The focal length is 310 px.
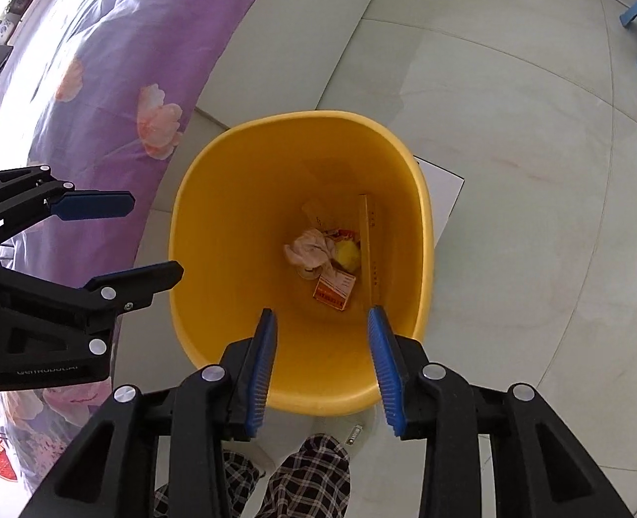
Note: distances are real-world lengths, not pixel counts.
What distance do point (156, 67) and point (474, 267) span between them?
1.840ft

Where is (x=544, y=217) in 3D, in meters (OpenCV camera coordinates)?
(0.426, -0.071, 0.454)

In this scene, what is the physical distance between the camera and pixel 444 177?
0.392 metres

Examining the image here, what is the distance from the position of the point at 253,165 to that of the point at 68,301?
8.70 inches

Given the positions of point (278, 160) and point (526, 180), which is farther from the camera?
point (526, 180)

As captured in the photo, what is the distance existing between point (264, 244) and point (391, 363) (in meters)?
0.311

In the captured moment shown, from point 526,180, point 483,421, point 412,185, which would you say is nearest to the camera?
point 483,421

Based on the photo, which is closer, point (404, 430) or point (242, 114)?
point (404, 430)

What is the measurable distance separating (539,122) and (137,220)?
2.303ft

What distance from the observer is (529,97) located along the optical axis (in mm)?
455

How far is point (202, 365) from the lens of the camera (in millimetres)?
232

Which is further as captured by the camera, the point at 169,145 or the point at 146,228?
the point at 146,228

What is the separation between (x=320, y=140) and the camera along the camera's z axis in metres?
0.240

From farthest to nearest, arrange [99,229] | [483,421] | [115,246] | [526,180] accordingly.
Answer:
[526,180]
[115,246]
[99,229]
[483,421]

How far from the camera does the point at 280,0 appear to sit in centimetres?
35.7

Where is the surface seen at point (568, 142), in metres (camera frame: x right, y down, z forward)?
(0.510, -0.226, 0.428)

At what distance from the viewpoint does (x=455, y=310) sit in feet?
1.683

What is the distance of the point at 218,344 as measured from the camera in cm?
26.1

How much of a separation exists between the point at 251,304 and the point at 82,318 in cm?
25.4

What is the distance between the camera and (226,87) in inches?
14.80

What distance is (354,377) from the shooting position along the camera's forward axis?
225 millimetres

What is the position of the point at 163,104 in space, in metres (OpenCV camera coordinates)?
(-0.153, -0.147, 0.240)

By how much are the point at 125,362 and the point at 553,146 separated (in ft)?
2.785
